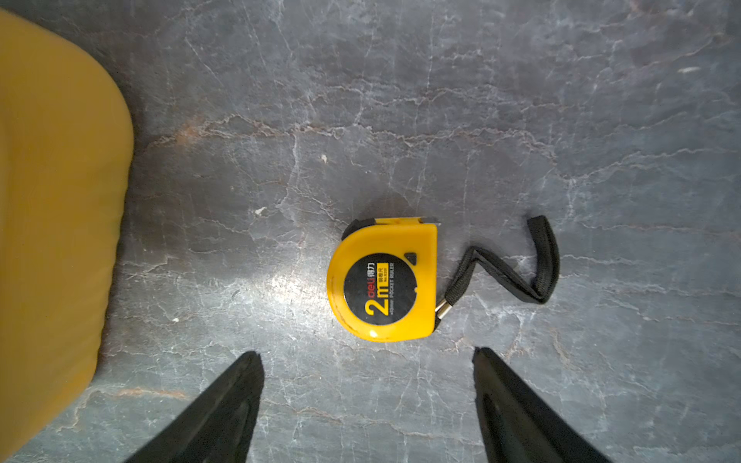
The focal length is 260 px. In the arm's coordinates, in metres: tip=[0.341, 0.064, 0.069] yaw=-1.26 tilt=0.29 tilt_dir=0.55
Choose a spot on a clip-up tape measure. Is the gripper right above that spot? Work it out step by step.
Clip-up tape measure: pixel (382, 274)
Going straight down, the gripper lands at: (371, 319)
Gap right in the image ≈ 0.004 m
Gap up in the image ≈ 0.024 m
Image right, in the arm's axes = (cos(yaw), sin(yaw)) = (cos(-1.26), sin(-1.26)) = (0.306, -0.952)
Image up, in the arm's axes = (-sin(yaw), cos(yaw)) = (0.952, 0.306)
Move = gap right × image right + gap up × image up = 0.004 × (0.306, -0.952) + 0.024 × (0.952, 0.306) = (0.024, 0.004) m
Goal = tip + move = (0.341, 0.064) + (0.024, 0.004) = (0.365, 0.068) m
Length of the move = √(0.024² + 0.004²) = 0.024 m
Lined up (within 0.02 m)? 0.024 ≥ 0.02, so no
